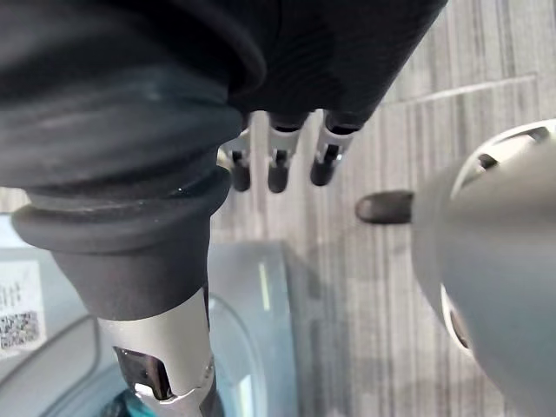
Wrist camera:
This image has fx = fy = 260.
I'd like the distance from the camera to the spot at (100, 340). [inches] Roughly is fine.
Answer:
9
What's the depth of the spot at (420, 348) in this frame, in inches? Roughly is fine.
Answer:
23
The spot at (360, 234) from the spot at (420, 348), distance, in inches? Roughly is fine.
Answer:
11
